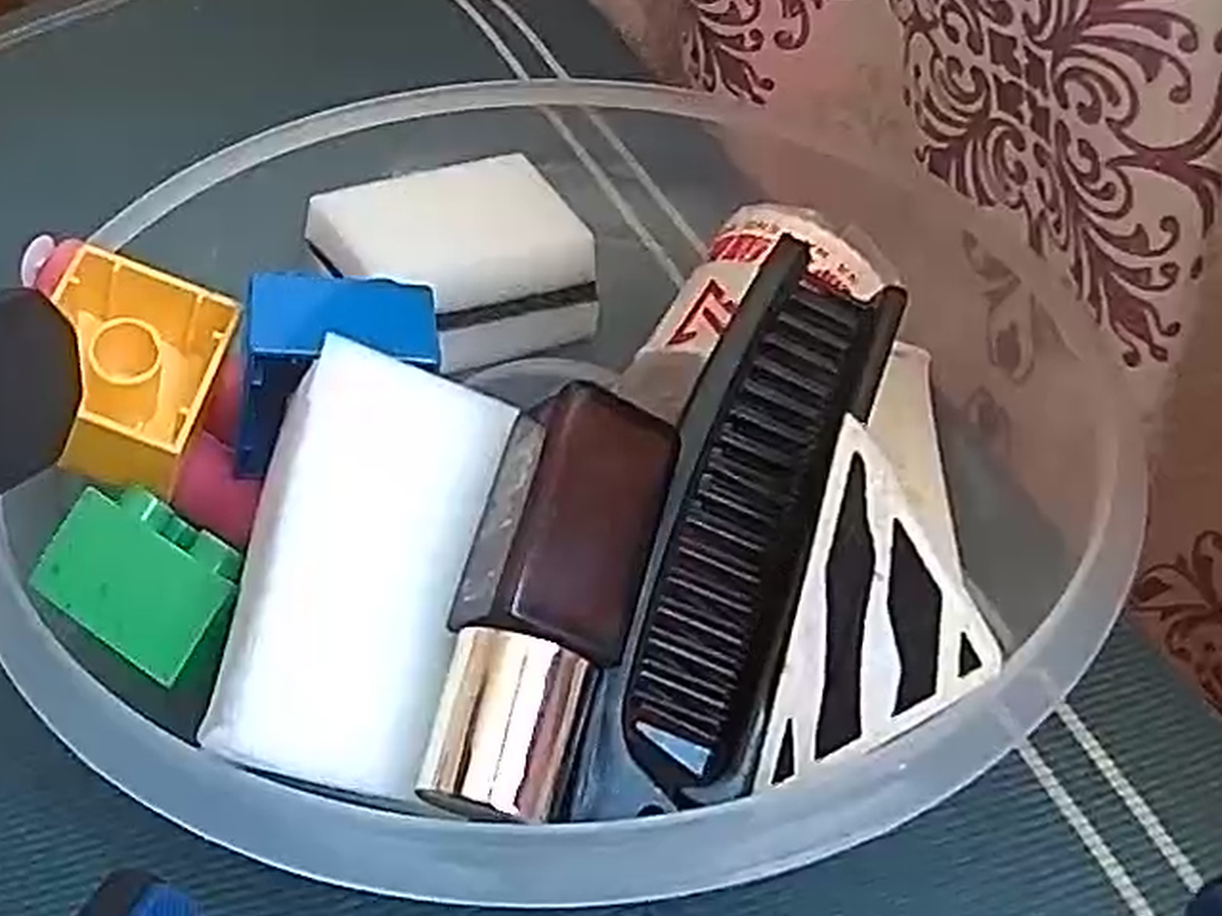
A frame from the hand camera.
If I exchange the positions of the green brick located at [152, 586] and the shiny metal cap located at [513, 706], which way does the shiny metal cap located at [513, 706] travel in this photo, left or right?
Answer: Left
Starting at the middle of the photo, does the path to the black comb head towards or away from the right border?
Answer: Towards
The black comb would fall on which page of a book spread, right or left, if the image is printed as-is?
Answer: Right
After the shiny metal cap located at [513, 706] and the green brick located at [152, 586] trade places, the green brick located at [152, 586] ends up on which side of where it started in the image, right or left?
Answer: Right
